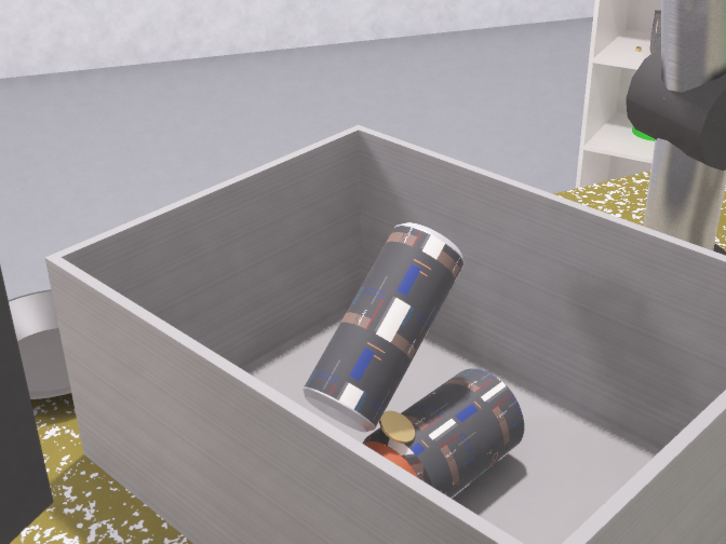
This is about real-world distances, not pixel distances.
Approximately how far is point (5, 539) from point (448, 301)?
447 millimetres

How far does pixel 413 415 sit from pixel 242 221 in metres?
0.209

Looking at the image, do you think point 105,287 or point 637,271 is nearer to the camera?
point 105,287

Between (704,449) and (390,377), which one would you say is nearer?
(704,449)

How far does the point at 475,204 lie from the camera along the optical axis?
78.9cm

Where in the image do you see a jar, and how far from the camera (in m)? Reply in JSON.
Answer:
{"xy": [456, 432], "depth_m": 0.681}

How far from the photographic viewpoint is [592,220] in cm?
71.8

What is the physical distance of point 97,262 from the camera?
698 mm

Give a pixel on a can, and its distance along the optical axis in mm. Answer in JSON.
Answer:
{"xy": [384, 326], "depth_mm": 649}

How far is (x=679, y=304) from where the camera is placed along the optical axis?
69.5 centimetres

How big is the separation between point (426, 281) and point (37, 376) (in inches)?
14.39

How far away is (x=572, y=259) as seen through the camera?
2.442ft

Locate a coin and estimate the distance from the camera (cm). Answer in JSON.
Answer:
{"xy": [397, 426], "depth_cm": 66.5}

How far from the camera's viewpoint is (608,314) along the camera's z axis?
2.428 feet

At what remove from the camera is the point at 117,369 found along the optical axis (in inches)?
26.03

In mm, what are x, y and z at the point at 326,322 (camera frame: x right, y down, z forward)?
(-32, 44, 904)

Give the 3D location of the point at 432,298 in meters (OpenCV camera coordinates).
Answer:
(0.045, 0.017, 0.664)

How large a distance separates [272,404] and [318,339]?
1.119 feet

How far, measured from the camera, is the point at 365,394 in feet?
2.095

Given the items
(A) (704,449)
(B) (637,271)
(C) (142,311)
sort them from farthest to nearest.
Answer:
(B) (637,271) → (C) (142,311) → (A) (704,449)
